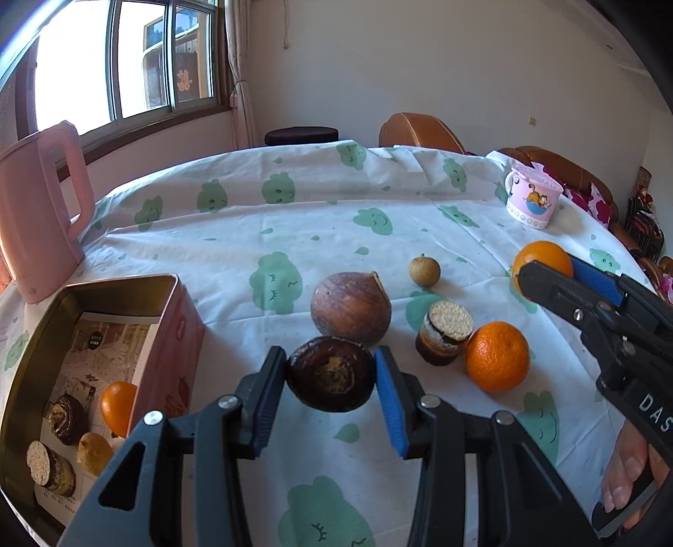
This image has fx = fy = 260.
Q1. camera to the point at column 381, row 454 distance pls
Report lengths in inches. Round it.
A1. 4 in

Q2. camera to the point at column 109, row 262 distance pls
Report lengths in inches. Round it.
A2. 9 in

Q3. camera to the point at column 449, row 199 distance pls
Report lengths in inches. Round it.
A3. 14 in

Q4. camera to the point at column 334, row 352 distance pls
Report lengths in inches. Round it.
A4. 4 in

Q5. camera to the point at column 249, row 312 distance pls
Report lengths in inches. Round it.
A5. 7 in

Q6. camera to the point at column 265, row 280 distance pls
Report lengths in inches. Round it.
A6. 8 in

